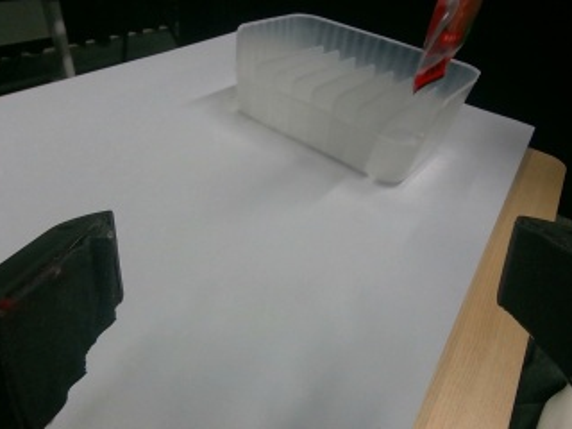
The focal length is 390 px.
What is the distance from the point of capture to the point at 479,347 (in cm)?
27.6

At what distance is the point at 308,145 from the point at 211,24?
1277 millimetres

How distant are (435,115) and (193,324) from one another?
0.841 feet

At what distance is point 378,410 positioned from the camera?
21.5 centimetres

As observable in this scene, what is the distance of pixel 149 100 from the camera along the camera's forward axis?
17.84 inches

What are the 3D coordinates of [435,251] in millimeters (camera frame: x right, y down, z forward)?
(122, 30, 321)

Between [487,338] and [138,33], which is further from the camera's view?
[138,33]

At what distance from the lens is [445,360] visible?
26.4 cm

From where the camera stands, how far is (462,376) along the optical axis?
0.845 ft

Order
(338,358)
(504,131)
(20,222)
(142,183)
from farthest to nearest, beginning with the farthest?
(504,131) → (142,183) → (20,222) → (338,358)

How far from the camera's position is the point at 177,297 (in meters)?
0.253

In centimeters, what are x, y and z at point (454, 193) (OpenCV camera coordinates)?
(16.7, -2.0, 38.8)

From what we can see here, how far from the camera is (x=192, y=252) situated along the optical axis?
0.931 feet

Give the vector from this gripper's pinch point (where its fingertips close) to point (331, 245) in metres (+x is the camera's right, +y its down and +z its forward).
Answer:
(0.030, 0.017, 0.196)

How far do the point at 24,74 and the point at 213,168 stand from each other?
2.000m

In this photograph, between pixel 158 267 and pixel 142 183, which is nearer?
pixel 158 267

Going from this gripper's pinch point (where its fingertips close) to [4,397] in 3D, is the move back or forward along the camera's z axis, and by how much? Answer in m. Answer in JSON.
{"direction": "back", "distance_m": 0.058}

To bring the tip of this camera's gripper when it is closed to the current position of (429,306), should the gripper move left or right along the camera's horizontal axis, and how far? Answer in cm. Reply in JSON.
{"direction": "right", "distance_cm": 9.5}

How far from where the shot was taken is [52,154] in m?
0.349

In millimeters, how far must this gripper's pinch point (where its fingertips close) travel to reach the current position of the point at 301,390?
138

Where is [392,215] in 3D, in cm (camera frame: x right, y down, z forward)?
(9.4, 0.1, 34.9)

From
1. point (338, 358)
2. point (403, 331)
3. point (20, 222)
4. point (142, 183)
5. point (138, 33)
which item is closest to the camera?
point (338, 358)

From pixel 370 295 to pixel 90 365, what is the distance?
183 millimetres

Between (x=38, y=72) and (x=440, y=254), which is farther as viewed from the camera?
(x=38, y=72)

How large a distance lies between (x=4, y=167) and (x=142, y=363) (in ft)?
0.767

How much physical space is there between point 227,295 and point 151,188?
0.432 ft

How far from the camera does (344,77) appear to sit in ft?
1.381
